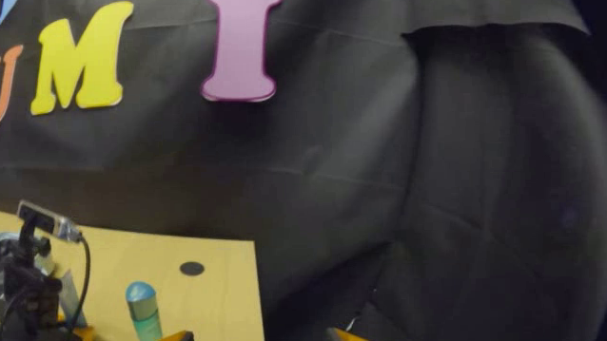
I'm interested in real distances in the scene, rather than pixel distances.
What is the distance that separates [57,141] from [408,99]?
926 mm

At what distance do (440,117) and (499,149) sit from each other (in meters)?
0.186

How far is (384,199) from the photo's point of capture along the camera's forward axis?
2.660 feet

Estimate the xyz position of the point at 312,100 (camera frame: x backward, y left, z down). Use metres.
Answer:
(-0.731, -0.025, -0.191)

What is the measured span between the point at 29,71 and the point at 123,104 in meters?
0.360

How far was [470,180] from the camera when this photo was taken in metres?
0.596

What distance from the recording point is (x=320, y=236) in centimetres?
81.4

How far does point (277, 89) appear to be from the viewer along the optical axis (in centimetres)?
71.2

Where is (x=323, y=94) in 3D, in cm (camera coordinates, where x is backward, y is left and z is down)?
(-73.2, -5.0, -20.8)

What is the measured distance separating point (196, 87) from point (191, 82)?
2.0cm

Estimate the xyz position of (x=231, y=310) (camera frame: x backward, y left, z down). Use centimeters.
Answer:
(-52.4, 13.1, 29.7)

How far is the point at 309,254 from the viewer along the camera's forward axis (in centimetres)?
82.2

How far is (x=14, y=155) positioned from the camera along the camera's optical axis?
632 mm

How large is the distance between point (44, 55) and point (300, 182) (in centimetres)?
82.8

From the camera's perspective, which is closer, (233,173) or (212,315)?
(212,315)

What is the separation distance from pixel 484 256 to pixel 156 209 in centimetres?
78.5

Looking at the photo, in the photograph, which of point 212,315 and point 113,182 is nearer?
point 212,315

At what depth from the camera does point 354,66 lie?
2.384 feet

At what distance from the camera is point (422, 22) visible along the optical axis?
648 mm

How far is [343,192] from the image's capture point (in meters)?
0.790
